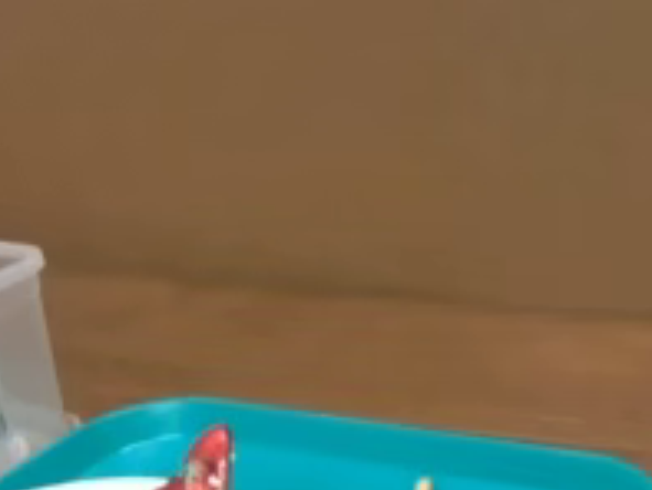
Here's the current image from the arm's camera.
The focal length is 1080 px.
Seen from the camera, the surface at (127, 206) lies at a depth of 82.4 centimeters.
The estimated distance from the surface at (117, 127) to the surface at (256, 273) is 13.5 centimeters.
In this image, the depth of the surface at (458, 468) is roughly 48.1 centimeters.
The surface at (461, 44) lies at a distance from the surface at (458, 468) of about 26.4 centimeters.
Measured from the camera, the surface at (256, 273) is 77.8 centimeters away.
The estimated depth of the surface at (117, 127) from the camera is 80.0 centimeters.
